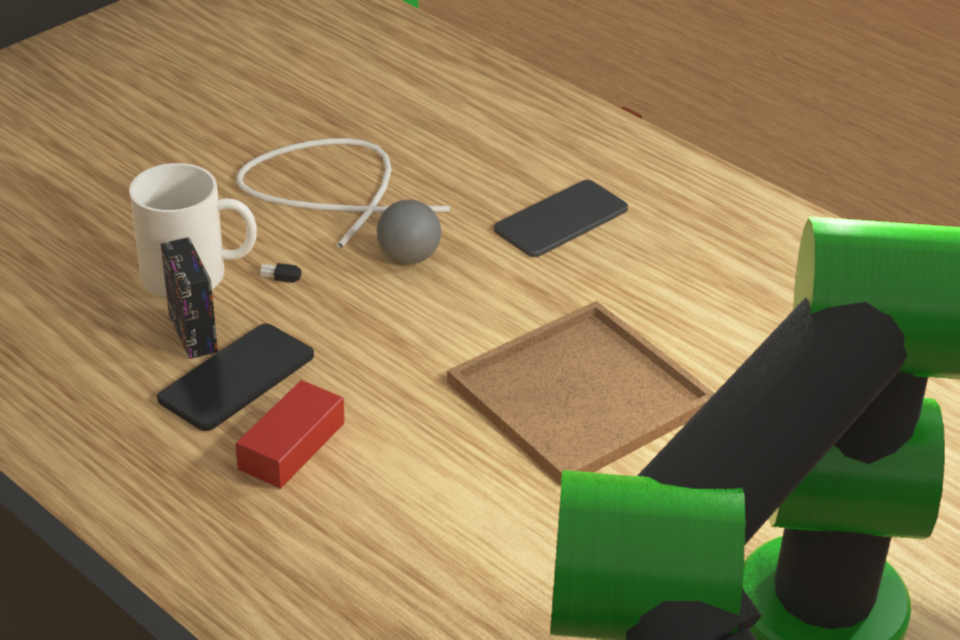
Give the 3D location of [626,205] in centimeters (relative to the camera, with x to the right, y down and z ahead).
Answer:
(15.8, -12.4, 184.6)

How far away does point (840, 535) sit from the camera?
50.58 inches

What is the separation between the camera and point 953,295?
1.152m

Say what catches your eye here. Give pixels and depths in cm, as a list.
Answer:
- plug [282,272]: 173.2 cm
- tray [580,391]: 161.3 cm

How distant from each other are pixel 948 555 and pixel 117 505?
718 mm

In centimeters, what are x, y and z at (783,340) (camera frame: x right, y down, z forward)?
(20.4, 1.4, 115.0)

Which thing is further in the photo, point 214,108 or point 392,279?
point 214,108

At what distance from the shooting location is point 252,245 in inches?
67.73

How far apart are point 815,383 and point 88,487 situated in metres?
0.688

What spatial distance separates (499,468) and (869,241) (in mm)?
478

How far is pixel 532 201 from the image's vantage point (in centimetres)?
186.2

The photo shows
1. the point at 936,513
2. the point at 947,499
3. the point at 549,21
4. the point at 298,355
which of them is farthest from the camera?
the point at 549,21

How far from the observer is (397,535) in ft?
4.808

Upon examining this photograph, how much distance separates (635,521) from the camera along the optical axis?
105.4 cm

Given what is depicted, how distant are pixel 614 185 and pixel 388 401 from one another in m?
0.435

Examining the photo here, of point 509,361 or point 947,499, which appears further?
point 509,361

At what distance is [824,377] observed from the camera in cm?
112.7

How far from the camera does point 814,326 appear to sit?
3.767ft
